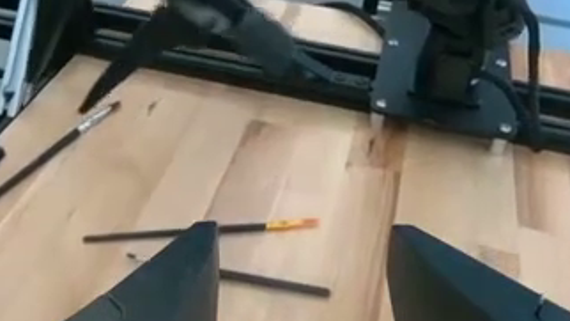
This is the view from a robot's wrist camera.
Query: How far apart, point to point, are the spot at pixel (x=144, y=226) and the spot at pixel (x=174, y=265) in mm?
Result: 342
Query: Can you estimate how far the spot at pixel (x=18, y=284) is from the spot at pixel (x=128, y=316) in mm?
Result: 345
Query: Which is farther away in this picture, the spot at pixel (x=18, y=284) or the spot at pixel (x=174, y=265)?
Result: spot at pixel (x=18, y=284)
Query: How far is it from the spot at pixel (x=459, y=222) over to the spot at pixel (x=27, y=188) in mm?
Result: 332
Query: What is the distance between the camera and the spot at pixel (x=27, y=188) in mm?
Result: 432
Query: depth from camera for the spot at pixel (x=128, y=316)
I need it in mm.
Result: 68
